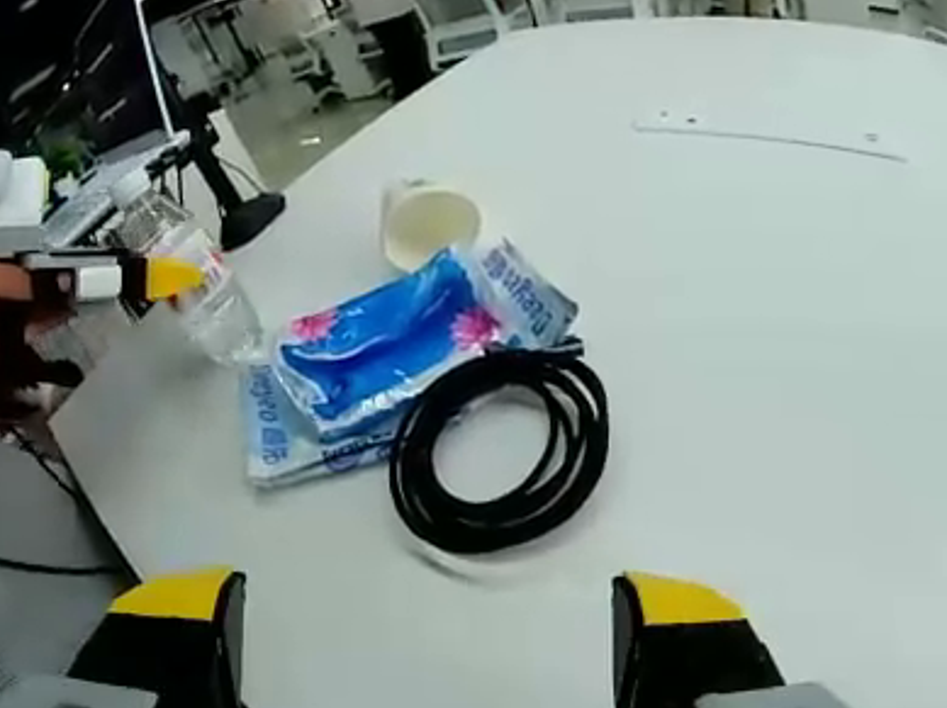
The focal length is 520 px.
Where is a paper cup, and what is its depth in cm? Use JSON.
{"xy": [424, 215], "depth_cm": 38.1}
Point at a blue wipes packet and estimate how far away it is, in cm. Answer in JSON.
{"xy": [354, 361], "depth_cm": 30.9}
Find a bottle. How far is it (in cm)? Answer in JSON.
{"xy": [154, 227], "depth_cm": 33.1}
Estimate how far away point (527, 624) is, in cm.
18.5
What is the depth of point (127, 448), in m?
0.381
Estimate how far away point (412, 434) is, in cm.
26.0
